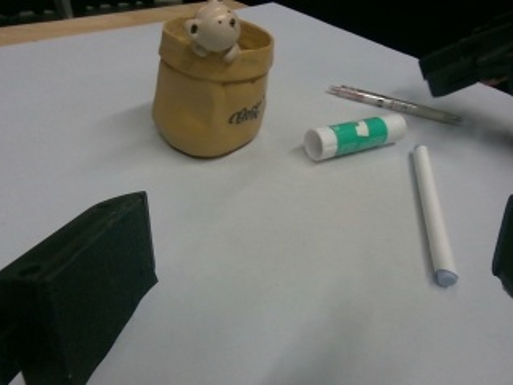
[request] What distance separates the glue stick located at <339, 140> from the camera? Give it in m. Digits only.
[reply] 0.270
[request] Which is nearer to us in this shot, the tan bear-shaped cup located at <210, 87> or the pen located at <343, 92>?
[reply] tan bear-shaped cup
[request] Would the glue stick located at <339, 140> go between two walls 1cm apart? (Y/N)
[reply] N.
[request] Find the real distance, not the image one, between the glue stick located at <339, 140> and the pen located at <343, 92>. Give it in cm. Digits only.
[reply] 12.9
